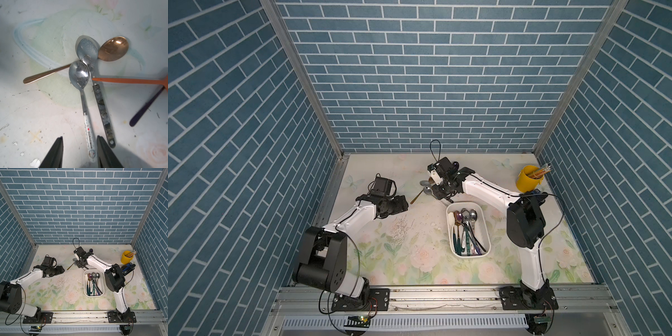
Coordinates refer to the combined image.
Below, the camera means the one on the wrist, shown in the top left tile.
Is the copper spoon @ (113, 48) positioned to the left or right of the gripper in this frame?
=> That's right.
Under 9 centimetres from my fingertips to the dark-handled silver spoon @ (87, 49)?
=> no
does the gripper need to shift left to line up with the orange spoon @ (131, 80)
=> no
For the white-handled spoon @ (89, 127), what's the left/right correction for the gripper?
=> 24 millimetres to the right, approximately.
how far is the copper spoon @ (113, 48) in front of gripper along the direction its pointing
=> Close to 127 millimetres.
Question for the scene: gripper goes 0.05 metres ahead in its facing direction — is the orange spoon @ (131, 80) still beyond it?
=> yes
